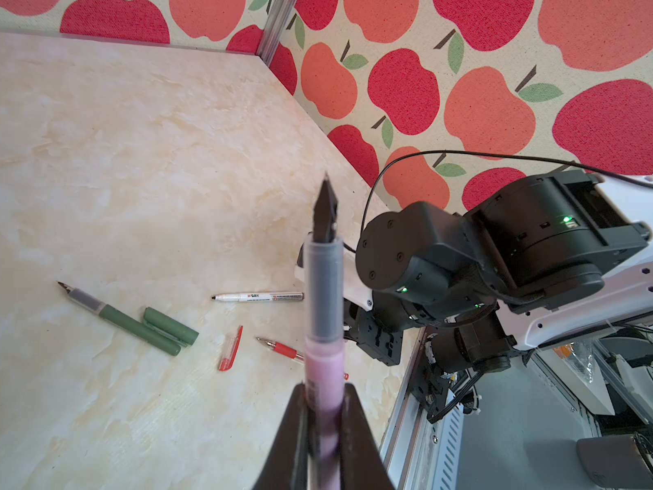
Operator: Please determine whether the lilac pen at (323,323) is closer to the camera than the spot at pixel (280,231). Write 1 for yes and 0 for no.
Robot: 1
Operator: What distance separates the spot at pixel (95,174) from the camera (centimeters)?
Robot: 32.3 cm
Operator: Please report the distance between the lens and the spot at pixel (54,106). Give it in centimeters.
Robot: 33.4 cm
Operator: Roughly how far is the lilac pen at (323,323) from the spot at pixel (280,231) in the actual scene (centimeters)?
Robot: 38.6 cm
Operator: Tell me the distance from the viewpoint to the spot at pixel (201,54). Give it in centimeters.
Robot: 57.1 cm
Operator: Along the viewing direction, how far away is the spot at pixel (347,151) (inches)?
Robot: 30.3 in
